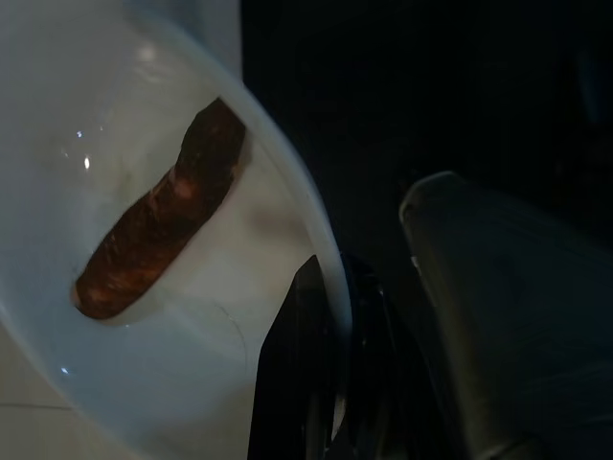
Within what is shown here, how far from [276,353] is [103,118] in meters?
0.112

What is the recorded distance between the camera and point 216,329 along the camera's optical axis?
5.85 inches

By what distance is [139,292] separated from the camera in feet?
0.492

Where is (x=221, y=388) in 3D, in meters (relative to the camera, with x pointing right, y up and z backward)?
(-0.032, -0.059, -0.144)

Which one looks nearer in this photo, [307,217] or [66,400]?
[307,217]

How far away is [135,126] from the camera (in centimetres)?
13.3

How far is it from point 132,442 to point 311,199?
0.387ft

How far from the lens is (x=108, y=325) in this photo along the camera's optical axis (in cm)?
15.4

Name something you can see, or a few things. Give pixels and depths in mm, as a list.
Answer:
- browned sausage (159, 225): 127 mm
- white plate (143, 316): 155 mm

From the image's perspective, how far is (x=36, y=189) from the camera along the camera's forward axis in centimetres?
14.2

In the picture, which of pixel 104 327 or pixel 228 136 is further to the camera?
pixel 104 327

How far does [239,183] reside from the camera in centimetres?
12.0

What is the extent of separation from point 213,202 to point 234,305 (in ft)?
0.139

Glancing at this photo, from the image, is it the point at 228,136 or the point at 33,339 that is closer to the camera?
the point at 228,136

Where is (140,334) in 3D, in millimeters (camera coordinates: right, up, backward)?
(-67, -42, -154)

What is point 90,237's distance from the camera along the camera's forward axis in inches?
5.99

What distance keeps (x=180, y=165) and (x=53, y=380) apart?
0.098 metres

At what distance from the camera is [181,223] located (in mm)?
126
